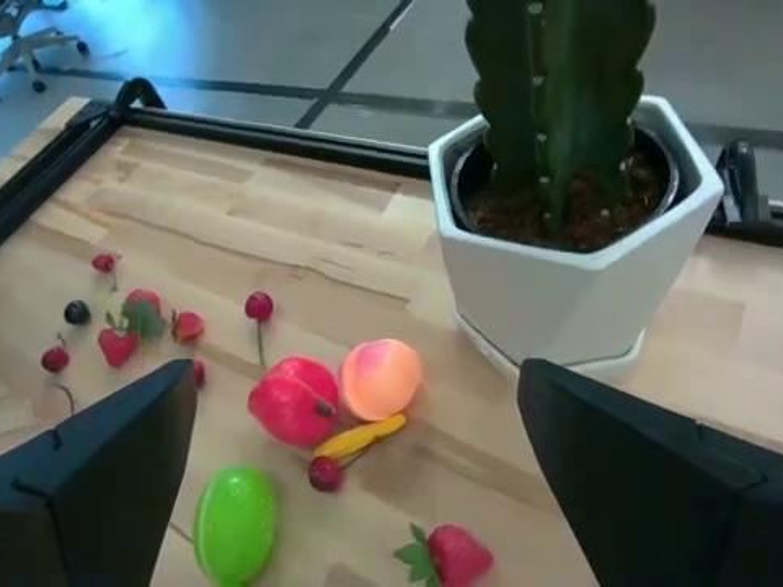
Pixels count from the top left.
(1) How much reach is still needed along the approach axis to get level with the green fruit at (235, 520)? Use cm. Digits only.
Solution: 15.3
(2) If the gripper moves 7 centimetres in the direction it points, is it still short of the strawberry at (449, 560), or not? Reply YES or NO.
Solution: YES
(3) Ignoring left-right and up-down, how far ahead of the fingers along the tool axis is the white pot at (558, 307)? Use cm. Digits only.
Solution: 15.3
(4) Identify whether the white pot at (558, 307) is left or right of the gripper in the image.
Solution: right
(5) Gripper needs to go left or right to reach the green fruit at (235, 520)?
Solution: left
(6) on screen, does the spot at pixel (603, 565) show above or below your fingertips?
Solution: below
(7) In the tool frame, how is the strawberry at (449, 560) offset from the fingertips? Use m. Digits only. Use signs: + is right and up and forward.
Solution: +0.058, -0.183, +0.121
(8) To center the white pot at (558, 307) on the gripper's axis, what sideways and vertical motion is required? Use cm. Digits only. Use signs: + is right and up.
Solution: +10.9, -4.8
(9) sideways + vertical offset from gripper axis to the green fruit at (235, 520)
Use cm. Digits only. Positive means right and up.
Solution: -6.3, -18.7
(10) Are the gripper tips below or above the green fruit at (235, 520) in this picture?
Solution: above
